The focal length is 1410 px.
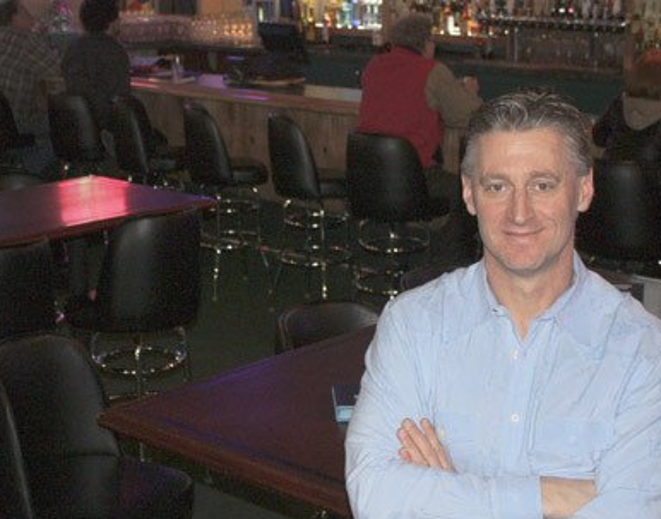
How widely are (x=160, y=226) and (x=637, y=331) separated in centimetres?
304

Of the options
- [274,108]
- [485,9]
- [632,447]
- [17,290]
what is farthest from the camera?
[485,9]

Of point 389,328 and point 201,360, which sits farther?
point 201,360

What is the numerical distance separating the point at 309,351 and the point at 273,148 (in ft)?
11.2

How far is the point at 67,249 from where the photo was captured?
656 cm

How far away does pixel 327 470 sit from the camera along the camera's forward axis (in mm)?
2835

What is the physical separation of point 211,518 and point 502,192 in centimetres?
283

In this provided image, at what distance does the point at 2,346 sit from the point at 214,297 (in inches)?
154

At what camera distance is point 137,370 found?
5312 millimetres

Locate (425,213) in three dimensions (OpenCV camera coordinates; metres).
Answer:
(0.44, -0.21, 6.50)

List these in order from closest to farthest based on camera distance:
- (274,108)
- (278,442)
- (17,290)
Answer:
(278,442), (17,290), (274,108)

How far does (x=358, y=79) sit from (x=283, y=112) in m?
2.37

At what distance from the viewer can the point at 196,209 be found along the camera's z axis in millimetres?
5224

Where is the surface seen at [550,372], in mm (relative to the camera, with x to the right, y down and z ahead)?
(332, 170, 2140)

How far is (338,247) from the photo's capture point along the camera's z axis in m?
8.04

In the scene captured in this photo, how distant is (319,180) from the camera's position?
7.02m

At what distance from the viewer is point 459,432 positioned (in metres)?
2.20

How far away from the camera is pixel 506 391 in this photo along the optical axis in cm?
216

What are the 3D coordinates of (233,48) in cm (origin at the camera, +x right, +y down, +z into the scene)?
(-77, -167, 1116)

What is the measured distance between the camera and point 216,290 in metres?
7.41

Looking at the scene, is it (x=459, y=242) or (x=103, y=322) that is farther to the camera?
(x=459, y=242)

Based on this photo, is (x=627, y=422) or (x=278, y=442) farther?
(x=278, y=442)

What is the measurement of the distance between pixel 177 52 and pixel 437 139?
503 cm
